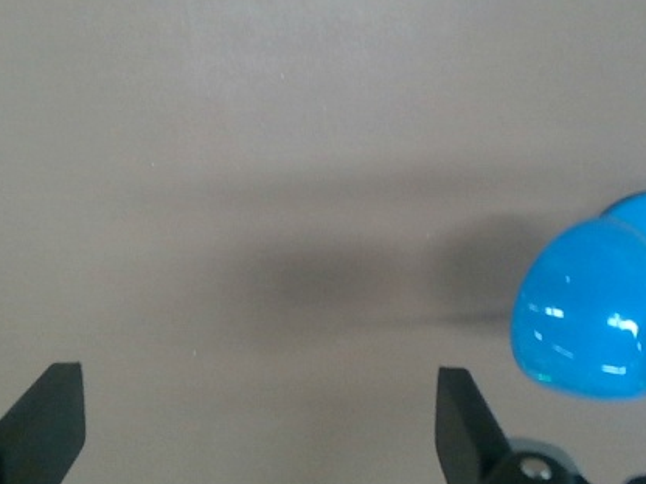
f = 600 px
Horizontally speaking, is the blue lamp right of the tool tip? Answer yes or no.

yes

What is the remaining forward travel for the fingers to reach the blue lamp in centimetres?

15.8 cm

